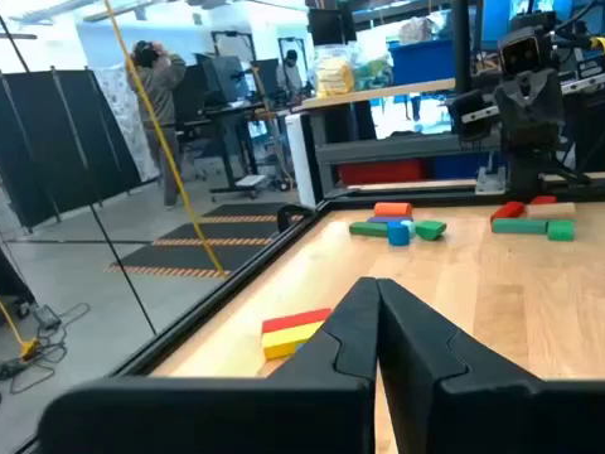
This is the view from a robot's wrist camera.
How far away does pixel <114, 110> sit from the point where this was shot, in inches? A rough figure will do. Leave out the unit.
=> 212
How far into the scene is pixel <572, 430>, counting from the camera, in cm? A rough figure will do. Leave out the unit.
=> 3
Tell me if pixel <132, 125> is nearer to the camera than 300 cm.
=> nope
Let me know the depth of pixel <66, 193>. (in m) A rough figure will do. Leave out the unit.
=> 4.85
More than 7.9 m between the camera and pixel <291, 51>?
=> nope
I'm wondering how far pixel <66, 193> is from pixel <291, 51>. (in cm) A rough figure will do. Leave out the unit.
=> 301
